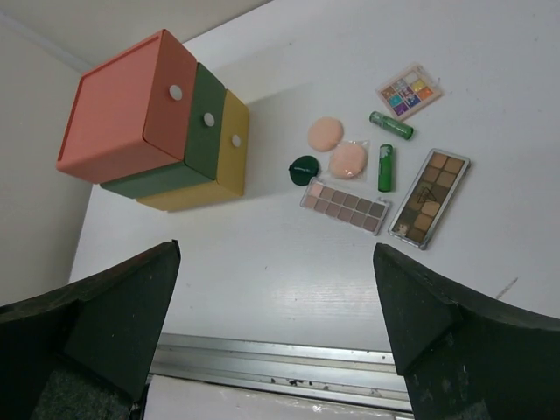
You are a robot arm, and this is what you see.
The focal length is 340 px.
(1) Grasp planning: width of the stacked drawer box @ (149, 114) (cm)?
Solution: 29.3
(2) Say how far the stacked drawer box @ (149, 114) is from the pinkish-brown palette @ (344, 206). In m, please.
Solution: 0.294
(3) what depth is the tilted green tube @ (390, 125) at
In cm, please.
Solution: 49.3
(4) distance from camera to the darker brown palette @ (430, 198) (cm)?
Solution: 44.3
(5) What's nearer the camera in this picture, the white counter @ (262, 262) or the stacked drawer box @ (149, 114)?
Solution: stacked drawer box
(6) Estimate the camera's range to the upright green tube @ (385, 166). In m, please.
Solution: 0.486
